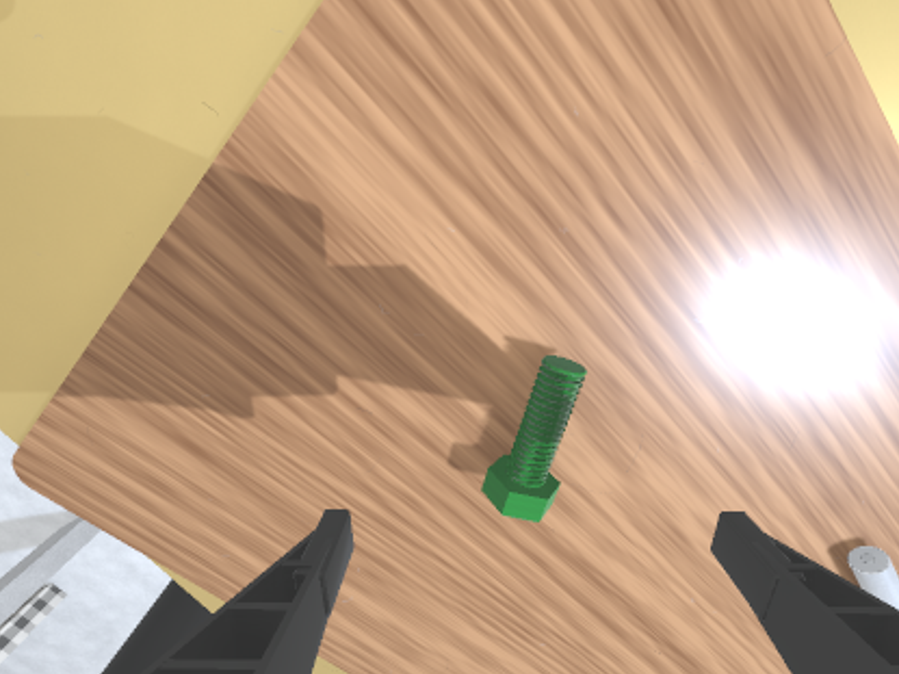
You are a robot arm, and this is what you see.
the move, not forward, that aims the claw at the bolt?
right: 5 mm; up: 8 mm
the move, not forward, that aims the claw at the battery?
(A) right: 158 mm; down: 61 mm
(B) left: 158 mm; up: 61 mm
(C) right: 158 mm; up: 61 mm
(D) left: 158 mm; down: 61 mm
(A)
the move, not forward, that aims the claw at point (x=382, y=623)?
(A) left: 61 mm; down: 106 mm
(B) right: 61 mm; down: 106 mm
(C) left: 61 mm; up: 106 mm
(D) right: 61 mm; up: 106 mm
(A)
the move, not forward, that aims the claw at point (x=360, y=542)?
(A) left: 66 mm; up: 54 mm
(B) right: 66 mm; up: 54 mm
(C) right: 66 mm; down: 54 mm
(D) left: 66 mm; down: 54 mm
(D)
